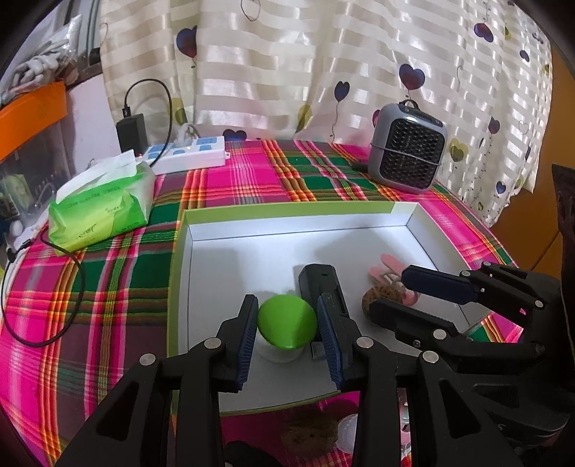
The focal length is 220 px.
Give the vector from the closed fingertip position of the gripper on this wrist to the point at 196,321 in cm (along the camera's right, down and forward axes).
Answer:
(-6.3, 1.9, 0.6)

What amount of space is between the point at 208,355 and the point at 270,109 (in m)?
0.410

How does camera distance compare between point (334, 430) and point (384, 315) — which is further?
point (384, 315)

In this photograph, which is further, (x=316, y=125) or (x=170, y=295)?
(x=316, y=125)

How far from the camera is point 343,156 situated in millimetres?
392

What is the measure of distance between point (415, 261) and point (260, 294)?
15.9 cm

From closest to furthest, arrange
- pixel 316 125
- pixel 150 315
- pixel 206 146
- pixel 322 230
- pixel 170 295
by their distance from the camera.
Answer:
pixel 170 295, pixel 150 315, pixel 322 230, pixel 206 146, pixel 316 125

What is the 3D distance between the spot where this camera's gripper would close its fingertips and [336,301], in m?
0.035

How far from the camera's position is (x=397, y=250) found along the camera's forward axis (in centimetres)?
20.9

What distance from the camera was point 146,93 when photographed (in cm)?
25.8

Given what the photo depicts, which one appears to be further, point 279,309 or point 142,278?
point 142,278

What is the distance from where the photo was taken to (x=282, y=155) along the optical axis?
0.357 metres

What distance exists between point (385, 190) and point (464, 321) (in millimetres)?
222

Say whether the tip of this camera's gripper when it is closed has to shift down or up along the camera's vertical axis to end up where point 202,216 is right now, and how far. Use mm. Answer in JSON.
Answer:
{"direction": "up", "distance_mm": 57}

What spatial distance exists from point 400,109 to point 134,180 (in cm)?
34.5

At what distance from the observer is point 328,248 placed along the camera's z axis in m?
0.200

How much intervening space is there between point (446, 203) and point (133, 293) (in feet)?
1.529

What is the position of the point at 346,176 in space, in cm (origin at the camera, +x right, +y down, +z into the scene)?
(9.3, -10.5, 32.5)

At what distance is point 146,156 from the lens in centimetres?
27.4

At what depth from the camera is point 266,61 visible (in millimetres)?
282

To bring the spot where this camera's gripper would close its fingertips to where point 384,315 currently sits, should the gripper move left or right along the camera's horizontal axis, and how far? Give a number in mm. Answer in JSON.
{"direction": "right", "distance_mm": 58}

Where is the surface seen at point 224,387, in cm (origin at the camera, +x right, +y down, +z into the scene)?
(-2.2, 5.1, 6.4)

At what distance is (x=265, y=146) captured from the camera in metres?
0.383

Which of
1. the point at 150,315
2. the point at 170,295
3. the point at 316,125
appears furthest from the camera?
the point at 316,125

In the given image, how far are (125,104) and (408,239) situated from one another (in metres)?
0.442

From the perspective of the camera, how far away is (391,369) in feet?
0.198

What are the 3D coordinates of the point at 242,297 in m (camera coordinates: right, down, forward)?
(-0.033, 0.039, 0.156)
